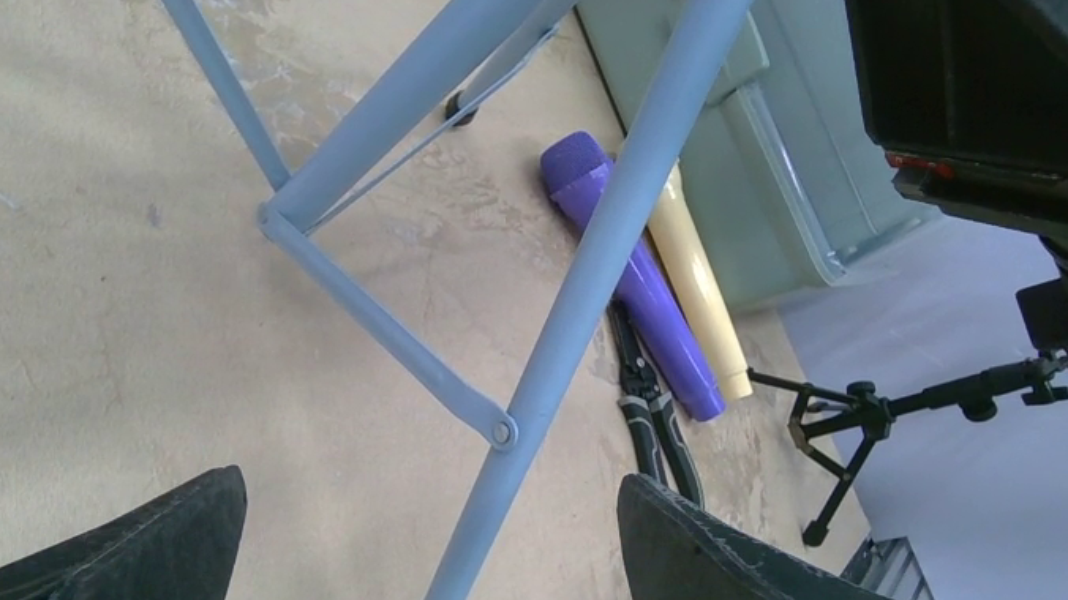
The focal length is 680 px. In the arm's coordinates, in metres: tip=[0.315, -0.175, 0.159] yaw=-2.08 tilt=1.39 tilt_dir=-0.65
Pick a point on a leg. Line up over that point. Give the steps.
Leg: pixel (545, 393)
Where the gripper would land: (192, 590)
Error right in the picture: about 0.044 m
Error up in the picture: about 0.038 m
Picture right, in the arm's axes = (cos(yaw), sin(yaw)) = (cos(-2.08), sin(-2.08)) = (-0.487, -0.873)
Picture up, in the arm's axes = (-sin(yaw), cos(yaw)) = (0.873, -0.487)
Move = error right * picture right + error up * picture up = 0.044 * (-0.487, -0.873) + 0.038 * (0.873, -0.487) = (0.012, -0.057) m
Goal = tip + move = (0.315, -0.175) + (0.012, -0.057) = (0.327, -0.232) m
Distance to move = sqrt(0.012^2 + (-0.057)^2) = 0.058 m
Lined up before moving (within 0.02 m)? 0.058 >= 0.02, so no
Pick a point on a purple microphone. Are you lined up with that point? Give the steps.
Purple microphone: pixel (574, 163)
Where the gripper would land: (192, 590)
Error right in the picture: about 0.189 m
Error up in the picture: about 0.305 m
Picture right, in the arm's axes = (cos(yaw), sin(yaw)) = (cos(-2.08), sin(-2.08)) = (-0.487, -0.873)
Picture up, in the arm's axes = (-sin(yaw), cos(yaw)) = (0.873, -0.487)
Move = error right * picture right + error up * picture up = 0.189 * (-0.487, -0.873) + 0.305 * (0.873, -0.487) = (0.174, -0.314) m
Goal = tip + move = (0.315, -0.175) + (0.174, -0.314) = (0.489, -0.489) m
Distance to move = sqrt(0.174^2 + (-0.314)^2) = 0.359 m
Lined up (within 0.02 m)? 0.359 >= 0.02, so no
